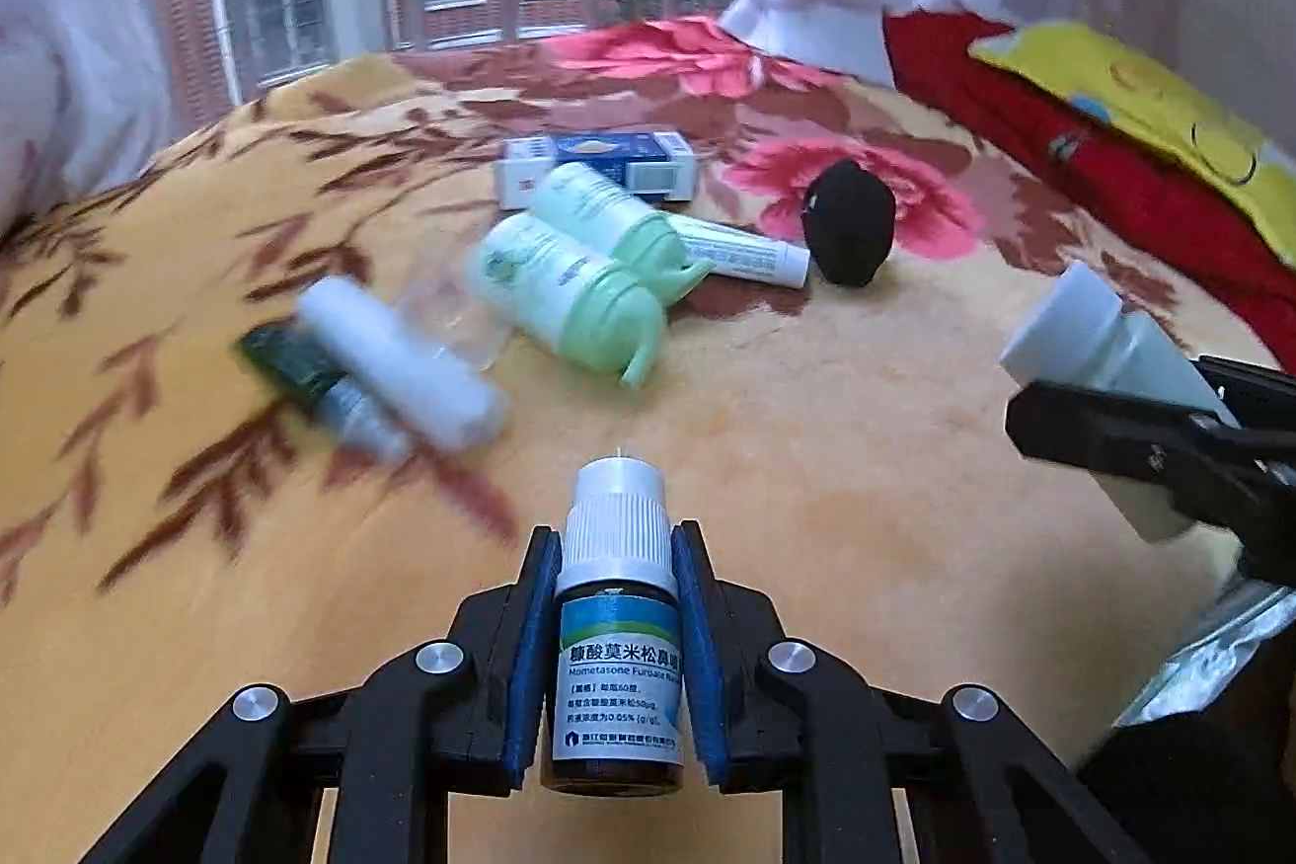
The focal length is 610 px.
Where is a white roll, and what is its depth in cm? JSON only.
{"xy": [441, 397], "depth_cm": 21.1}
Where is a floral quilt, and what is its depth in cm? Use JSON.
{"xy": [117, 535], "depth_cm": 17.5}
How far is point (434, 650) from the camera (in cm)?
8.0
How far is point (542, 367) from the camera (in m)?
0.26
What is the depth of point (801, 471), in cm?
20.3
